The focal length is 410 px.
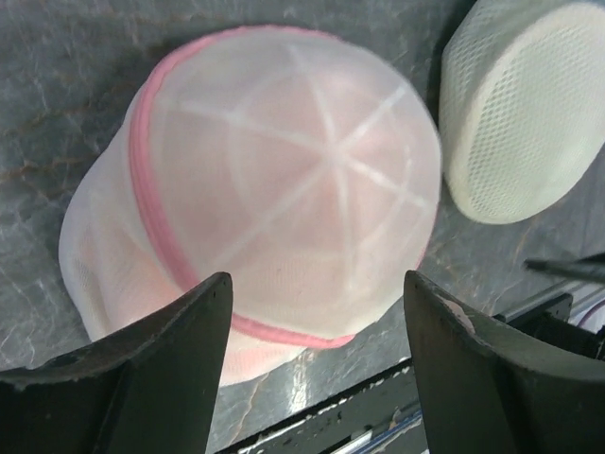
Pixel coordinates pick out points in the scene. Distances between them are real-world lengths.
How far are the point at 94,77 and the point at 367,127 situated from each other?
4.63 inches

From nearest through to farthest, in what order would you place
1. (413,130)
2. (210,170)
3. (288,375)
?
(210,170), (413,130), (288,375)

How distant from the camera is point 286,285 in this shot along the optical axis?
0.18 metres

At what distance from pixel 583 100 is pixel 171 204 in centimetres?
29.2

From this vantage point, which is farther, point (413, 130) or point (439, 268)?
point (439, 268)

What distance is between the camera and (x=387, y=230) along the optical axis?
196 mm

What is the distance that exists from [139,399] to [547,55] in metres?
0.30

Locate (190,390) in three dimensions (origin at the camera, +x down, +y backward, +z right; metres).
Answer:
(0.040, -0.101, -0.027)

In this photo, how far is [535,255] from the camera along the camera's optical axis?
0.47 meters

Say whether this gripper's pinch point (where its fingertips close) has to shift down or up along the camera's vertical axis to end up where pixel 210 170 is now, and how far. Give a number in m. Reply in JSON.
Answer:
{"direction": "up", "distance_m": 0.040}

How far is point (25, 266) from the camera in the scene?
0.18 metres

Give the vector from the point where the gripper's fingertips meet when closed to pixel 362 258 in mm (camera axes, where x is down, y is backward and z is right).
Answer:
(-4, -41, 23)

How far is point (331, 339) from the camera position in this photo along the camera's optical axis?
202mm

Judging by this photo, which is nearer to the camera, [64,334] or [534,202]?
[64,334]

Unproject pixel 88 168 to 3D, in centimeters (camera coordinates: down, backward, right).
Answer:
(-2.5, -18.0, -9.2)

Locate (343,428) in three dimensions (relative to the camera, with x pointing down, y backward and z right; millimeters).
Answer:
(164, -329, 34)

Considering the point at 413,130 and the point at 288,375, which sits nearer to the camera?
the point at 413,130

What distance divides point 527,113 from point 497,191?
0.06 metres

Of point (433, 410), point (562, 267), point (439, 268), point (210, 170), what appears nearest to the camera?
point (433, 410)

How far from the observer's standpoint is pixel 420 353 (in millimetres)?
120

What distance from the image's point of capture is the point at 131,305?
169 mm

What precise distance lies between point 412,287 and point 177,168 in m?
0.09

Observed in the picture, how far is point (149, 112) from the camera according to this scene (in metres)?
0.16

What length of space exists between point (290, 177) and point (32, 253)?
114 mm

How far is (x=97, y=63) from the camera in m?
0.17

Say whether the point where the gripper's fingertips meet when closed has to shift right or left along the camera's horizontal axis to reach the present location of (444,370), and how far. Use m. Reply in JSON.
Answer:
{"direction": "right", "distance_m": 0.029}

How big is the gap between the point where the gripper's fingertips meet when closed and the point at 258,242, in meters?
0.03
